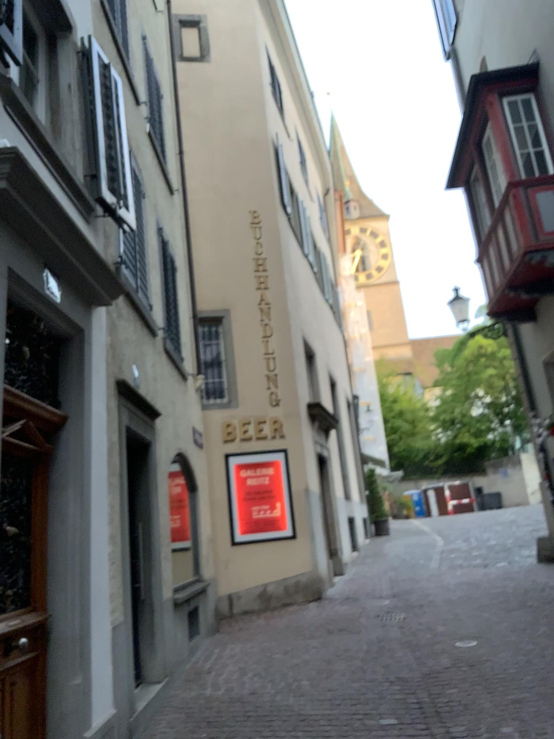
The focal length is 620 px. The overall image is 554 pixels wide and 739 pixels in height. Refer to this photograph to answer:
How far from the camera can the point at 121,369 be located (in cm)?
461

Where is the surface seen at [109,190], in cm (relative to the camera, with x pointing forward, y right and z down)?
(433, -117, -123)

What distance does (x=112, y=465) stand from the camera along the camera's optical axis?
4.08 metres

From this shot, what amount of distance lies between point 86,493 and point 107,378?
777 millimetres

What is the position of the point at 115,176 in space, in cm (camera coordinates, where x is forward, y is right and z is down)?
(443, -116, -137)

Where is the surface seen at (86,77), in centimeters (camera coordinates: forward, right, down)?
(441, -136, -205)

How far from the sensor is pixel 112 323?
4.38 m

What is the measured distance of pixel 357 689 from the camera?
475 cm

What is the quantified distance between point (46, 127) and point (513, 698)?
497 cm

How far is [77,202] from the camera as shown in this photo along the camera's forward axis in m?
3.80

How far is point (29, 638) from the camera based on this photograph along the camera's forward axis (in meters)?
2.95

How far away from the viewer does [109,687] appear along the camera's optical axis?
367 cm

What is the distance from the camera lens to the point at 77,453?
3559mm

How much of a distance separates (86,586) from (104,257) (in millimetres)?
2025

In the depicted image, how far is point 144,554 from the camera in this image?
4.83 metres
